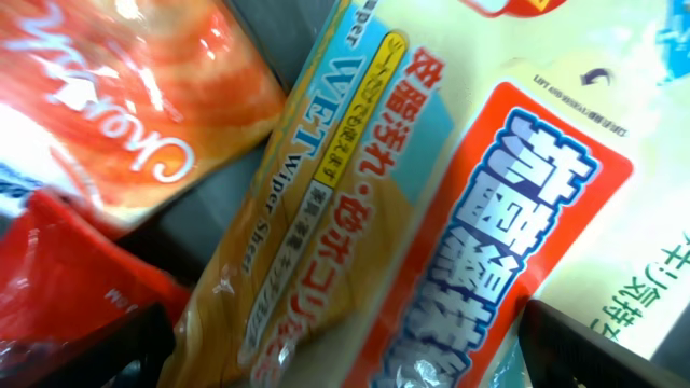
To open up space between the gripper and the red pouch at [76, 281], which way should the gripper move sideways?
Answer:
right
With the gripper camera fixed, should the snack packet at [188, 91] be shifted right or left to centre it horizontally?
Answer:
right
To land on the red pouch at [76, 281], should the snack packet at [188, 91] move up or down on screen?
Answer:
down
